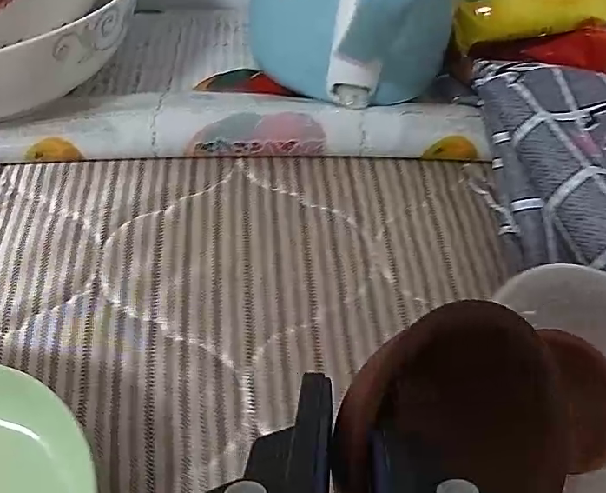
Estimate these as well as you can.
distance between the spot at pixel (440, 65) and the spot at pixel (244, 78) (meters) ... 0.14
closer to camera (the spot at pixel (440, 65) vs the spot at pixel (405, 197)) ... spot at pixel (405, 197)
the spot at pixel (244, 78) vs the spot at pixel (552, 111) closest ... spot at pixel (552, 111)
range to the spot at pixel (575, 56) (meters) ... 0.36
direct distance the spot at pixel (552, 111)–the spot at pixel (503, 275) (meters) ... 0.10
